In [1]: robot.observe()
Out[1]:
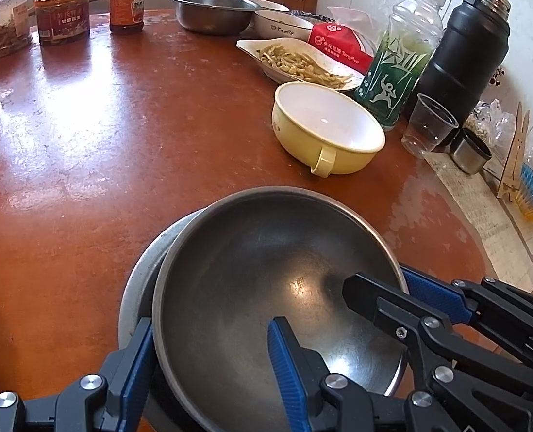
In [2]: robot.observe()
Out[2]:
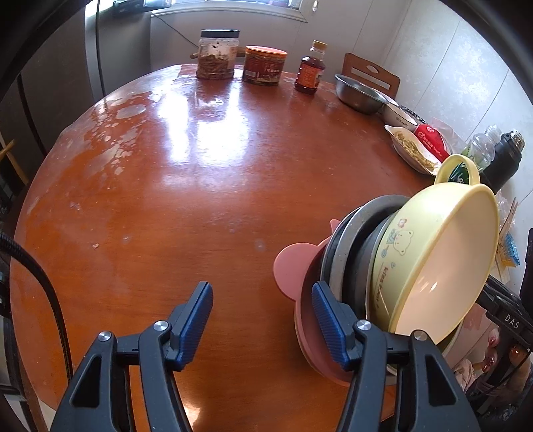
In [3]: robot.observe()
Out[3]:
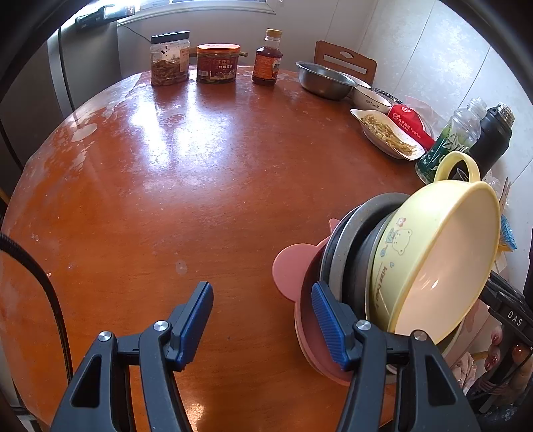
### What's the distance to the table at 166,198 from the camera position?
195 mm.

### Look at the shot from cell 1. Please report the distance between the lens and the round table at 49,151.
211 mm.

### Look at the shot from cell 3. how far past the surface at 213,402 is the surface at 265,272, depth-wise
63 mm.

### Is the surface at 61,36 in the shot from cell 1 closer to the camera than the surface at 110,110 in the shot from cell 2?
No.

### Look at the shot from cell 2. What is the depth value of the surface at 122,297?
136 mm.

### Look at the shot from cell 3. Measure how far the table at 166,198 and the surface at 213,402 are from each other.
195 mm.

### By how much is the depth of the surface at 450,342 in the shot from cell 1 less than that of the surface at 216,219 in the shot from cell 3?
105 mm.

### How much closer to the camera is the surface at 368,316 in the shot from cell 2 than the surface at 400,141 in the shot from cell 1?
289 mm.

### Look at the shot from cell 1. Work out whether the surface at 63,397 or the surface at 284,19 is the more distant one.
The surface at 284,19.

